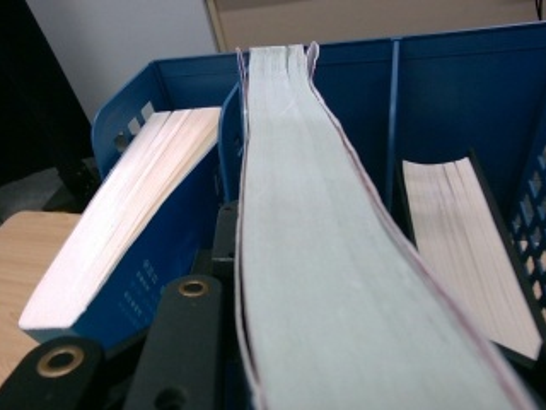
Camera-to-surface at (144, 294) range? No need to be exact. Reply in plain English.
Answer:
About 18 cm from the camera.
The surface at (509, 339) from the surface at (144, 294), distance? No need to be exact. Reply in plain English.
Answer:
Straight line: 16 cm.
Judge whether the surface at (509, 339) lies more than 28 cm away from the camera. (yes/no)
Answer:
no
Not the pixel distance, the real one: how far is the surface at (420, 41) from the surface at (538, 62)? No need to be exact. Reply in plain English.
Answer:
Roughly 6 cm.
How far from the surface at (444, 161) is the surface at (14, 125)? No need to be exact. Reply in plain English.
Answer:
approx 166 cm
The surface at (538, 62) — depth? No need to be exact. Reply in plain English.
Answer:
I'd say 21 cm.
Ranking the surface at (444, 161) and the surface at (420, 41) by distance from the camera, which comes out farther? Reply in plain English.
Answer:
The surface at (444, 161) is further away.
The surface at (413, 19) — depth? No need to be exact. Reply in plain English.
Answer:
118 cm, roughly.
